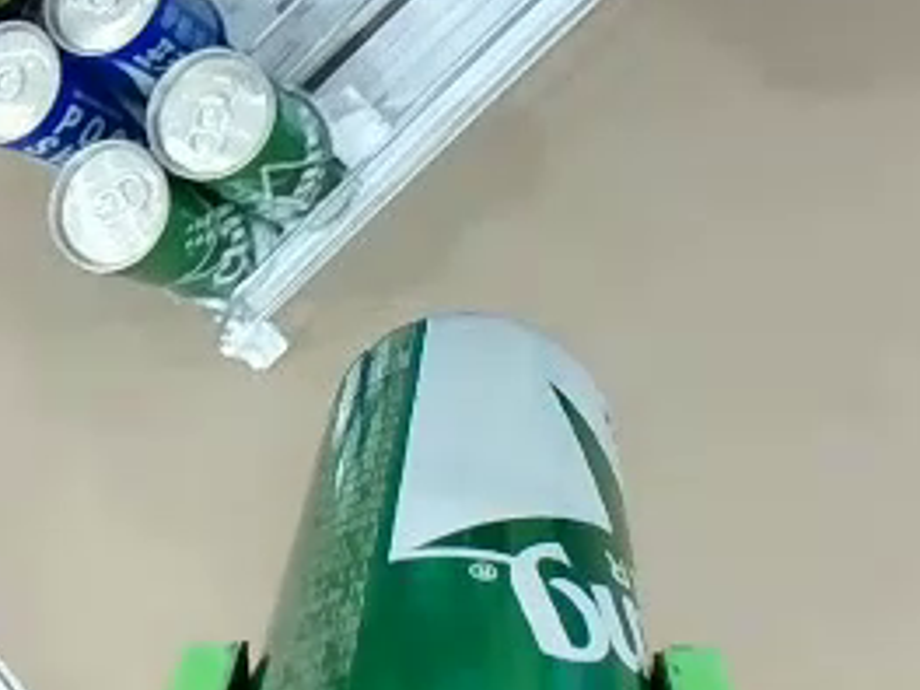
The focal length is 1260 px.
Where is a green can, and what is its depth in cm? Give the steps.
Pixel: (120, 218)
Edge pixels: (121, 275), (180, 184)
Size in the image = √((180 - 121)² + (275 - 184)²) = 108 px
True size ≈ 4.2 cm
Distance from the camera = focal length × true size / size in the image = 1260 × 4.2 / 108 = 49.0 cm
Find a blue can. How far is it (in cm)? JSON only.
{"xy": [120, 15], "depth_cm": 48.2}
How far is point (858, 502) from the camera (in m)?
0.54
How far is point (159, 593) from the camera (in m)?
0.61
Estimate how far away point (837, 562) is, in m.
0.54
